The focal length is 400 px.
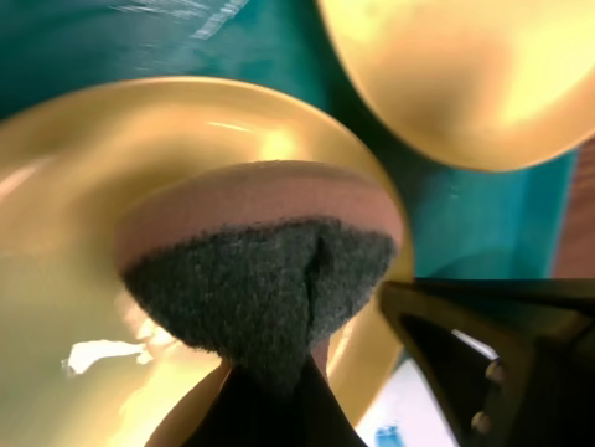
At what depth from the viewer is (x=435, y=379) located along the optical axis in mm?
154

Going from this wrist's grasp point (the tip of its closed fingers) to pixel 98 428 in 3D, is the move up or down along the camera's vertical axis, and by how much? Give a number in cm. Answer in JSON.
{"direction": "down", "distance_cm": 4.5}

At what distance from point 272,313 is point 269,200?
0.02 metres

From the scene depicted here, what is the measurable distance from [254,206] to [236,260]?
11 millimetres

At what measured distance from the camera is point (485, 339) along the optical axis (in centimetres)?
12.8

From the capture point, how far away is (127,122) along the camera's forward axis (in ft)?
0.39

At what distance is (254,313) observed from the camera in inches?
3.03

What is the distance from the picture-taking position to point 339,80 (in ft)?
0.49

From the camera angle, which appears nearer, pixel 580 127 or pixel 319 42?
pixel 319 42

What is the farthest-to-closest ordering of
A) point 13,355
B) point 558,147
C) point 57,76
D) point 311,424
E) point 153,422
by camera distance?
point 558,147 → point 153,422 → point 13,355 → point 57,76 → point 311,424

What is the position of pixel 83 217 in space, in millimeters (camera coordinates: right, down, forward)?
(-68, -2, 124)

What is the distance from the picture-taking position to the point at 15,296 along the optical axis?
4.88 inches

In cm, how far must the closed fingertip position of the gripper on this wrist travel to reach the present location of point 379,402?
14.1

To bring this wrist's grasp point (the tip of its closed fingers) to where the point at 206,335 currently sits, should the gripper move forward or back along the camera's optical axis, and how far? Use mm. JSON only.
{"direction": "back", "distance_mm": 18}

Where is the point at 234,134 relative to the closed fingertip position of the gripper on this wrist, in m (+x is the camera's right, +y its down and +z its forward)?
(-0.015, -0.064, 0.042)

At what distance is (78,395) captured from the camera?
14.2 cm

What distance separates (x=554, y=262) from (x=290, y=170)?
9.64 inches

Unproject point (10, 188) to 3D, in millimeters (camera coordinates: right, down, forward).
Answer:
(-83, -10, 111)

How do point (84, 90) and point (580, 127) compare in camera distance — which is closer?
point (84, 90)

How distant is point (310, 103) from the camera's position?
0.481ft

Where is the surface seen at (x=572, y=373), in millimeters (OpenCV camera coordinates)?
(68, 37, 103)

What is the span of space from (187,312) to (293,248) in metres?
0.02

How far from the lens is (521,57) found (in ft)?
0.58

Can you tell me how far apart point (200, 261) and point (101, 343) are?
90mm

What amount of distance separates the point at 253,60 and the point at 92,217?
0.07 m

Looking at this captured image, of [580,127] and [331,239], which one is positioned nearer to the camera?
[331,239]

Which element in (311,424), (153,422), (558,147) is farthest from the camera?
(558,147)
